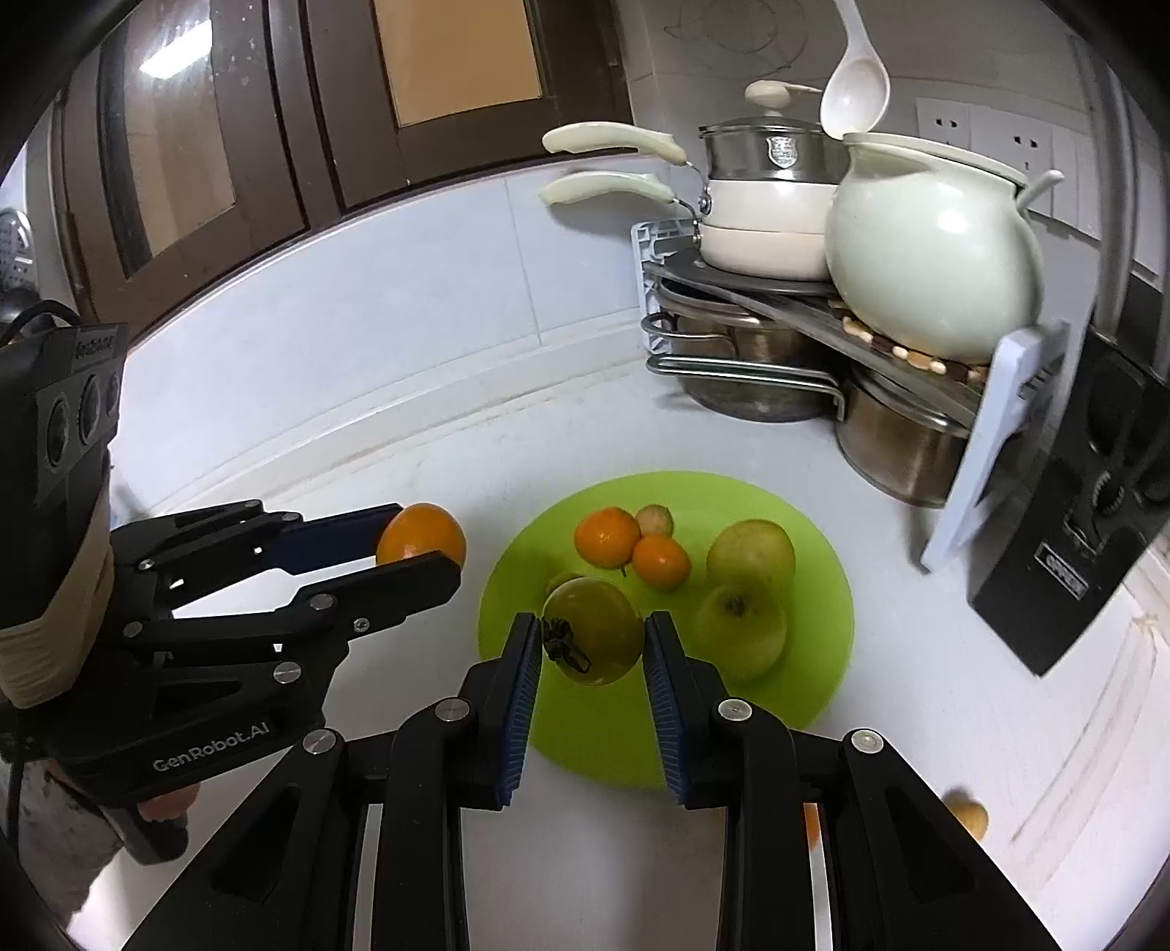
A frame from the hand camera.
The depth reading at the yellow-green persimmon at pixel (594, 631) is 10.7cm.
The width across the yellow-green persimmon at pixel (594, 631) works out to 2.9cm.
